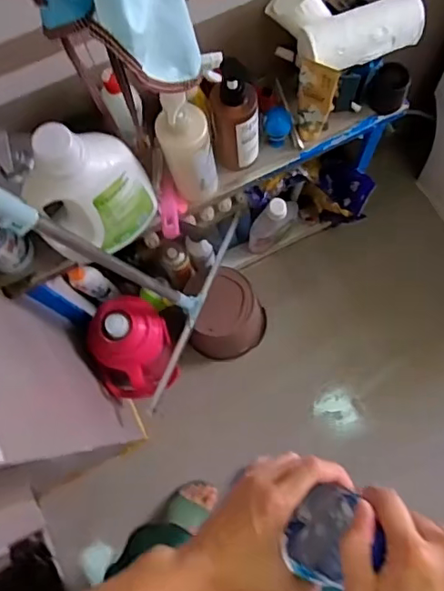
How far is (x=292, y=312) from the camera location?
5.546 ft

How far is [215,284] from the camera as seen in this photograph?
1204 mm

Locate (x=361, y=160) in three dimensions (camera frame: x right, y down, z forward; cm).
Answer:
(30.0, -29.0, 111.6)

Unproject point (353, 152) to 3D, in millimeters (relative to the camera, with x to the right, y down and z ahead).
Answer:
(284, -309, 1120)

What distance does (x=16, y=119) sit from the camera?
0.761m

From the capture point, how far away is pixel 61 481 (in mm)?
1372

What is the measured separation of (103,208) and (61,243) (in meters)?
0.097

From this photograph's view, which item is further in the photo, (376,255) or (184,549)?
(376,255)

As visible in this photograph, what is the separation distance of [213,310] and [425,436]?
0.950 m

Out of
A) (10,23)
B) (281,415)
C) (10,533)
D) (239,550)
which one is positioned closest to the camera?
(239,550)

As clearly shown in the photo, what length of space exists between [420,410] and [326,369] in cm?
33.0

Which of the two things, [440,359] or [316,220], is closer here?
[316,220]

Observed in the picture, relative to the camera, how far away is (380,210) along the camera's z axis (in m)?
1.534

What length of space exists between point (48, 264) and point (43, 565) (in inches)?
32.83

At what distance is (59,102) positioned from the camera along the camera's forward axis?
2.558 feet

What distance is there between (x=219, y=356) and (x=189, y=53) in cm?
101.4

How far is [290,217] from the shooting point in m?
1.242

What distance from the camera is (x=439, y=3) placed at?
953mm

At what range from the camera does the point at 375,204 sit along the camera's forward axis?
1.532 metres

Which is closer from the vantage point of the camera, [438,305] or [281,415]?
[438,305]

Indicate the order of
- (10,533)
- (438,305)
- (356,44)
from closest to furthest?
(356,44)
(10,533)
(438,305)

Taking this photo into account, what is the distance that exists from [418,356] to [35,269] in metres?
1.248

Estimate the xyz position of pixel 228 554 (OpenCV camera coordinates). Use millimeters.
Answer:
(6, 183, 393)
